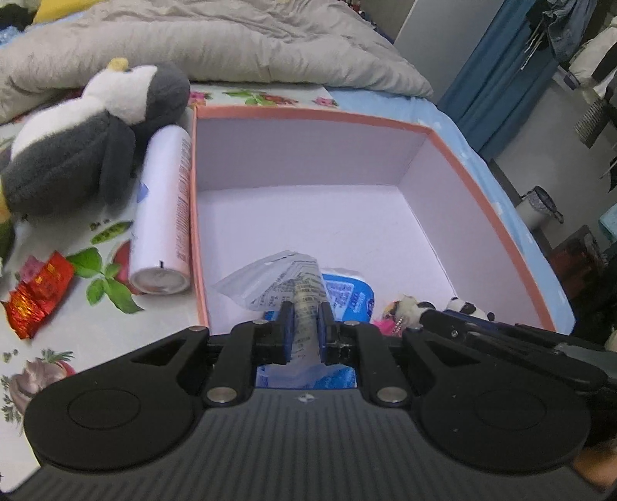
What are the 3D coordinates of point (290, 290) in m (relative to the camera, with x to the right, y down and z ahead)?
(-0.009, 0.026, 0.159)

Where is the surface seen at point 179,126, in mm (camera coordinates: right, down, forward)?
(-162, -147, 319)

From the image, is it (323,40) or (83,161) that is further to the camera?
(323,40)

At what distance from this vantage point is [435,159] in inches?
13.93

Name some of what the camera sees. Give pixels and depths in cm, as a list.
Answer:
- orange-rimmed box [309, 114]: 29.0 cm
- blue pack [349, 295]: 23.0 cm

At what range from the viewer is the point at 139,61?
1.184 ft

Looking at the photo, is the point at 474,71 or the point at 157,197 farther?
the point at 474,71

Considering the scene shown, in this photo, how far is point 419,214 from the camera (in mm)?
400

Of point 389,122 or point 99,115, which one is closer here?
point 99,115

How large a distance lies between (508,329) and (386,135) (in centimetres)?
27.1

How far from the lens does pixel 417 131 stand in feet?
1.14

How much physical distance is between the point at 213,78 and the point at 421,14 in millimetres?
1562

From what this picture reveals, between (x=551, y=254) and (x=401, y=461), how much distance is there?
173.2 centimetres

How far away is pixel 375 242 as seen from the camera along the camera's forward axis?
0.36 m

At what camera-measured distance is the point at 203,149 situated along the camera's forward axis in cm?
28.3

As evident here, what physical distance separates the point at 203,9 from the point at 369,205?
0.66 meters

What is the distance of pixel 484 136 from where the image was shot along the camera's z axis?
1.75 metres

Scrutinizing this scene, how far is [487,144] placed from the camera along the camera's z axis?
1793 millimetres
